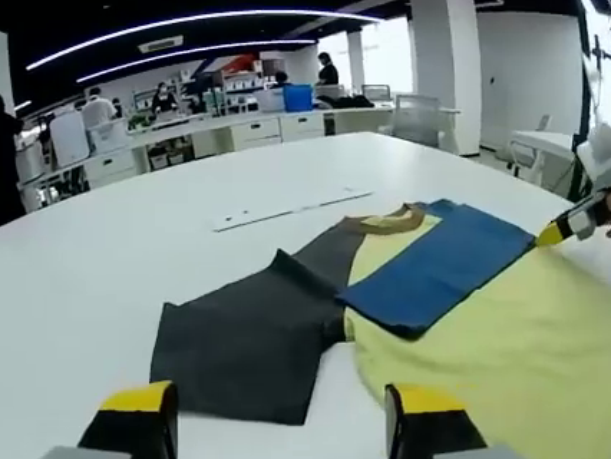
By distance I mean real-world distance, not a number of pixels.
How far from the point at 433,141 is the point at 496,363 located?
9.202ft

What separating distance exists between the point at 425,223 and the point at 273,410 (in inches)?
13.43

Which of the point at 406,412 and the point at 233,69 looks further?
the point at 233,69

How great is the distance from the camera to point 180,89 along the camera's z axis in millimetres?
5391

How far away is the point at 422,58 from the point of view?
394.0cm

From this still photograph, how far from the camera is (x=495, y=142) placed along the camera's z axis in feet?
14.154

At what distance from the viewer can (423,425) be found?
69 mm

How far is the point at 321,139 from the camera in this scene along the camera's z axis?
108.9 centimetres

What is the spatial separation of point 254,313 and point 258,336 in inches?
1.31

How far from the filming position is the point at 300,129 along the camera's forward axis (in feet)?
8.005

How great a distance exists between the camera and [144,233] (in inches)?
18.53

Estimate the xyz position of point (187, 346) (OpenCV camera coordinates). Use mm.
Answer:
(-100, 99, 231)

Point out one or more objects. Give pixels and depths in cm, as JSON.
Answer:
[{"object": "white bench", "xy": [20, 323], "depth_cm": 25.5}]

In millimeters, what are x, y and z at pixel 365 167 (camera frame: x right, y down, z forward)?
(145, -152, 719)

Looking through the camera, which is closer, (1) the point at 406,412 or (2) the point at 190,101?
(1) the point at 406,412

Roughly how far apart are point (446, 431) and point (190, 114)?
235.56 inches

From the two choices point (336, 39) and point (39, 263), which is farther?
point (336, 39)

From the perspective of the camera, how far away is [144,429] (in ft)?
0.214
